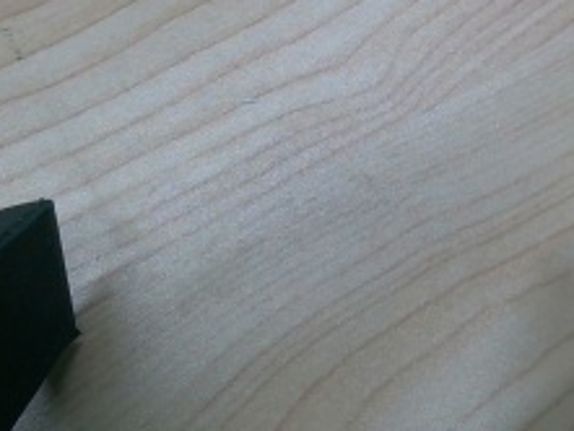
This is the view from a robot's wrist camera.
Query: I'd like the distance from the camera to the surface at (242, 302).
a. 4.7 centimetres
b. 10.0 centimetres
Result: b.
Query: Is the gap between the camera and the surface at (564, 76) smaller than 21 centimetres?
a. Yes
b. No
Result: a.
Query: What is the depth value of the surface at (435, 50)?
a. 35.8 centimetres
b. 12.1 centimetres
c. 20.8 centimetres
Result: b.
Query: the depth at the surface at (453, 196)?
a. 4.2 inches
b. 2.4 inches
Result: a.
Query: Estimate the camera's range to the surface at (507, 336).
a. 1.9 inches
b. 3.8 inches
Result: b.
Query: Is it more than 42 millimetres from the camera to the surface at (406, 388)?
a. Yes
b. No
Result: a.
